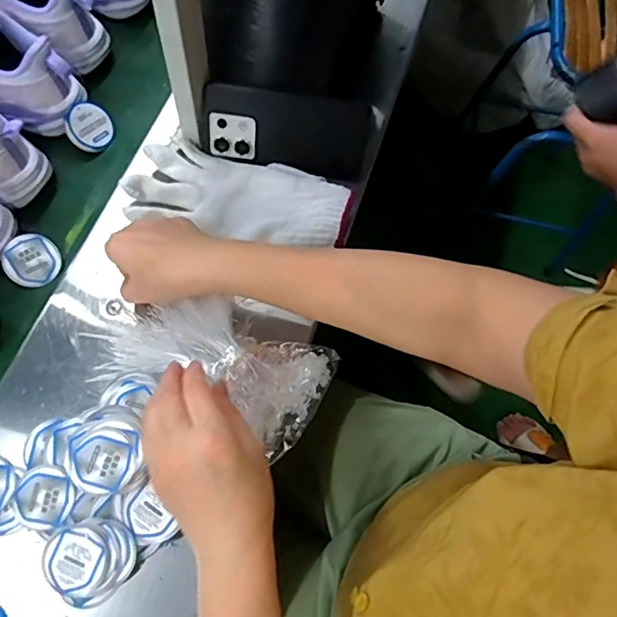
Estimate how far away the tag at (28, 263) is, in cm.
49.3
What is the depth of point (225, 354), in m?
0.429
